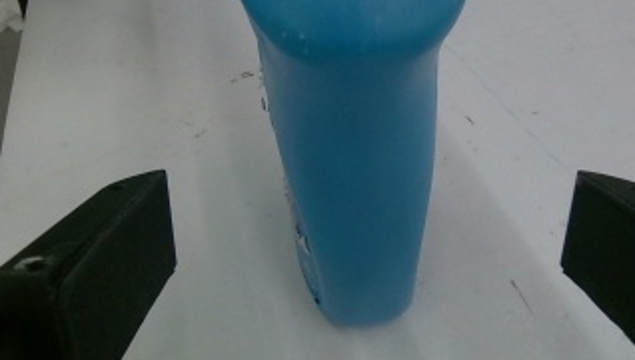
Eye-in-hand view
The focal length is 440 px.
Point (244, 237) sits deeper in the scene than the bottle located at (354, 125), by 128 mm.
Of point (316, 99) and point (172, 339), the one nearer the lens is point (316, 99).
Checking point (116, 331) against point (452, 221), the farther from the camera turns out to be point (452, 221).
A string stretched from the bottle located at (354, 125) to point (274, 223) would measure 138 mm.
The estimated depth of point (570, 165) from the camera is 225 mm.
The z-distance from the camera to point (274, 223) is 223 mm.
